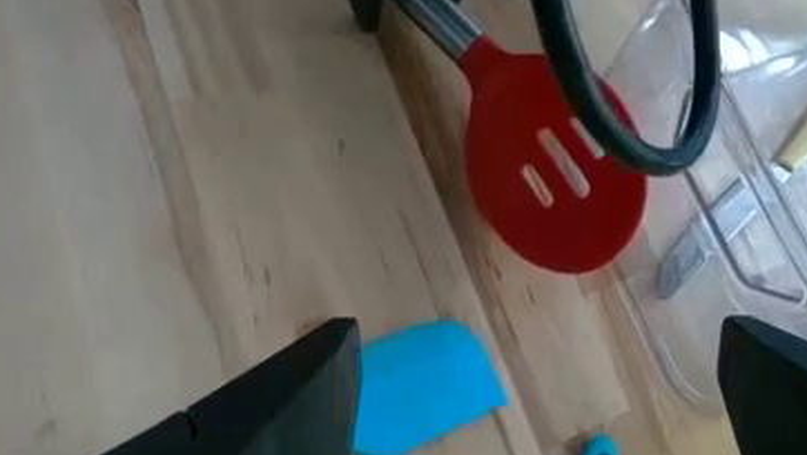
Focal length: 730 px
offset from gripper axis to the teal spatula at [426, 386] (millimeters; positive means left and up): [32, -91]
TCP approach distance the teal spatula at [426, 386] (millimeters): 125
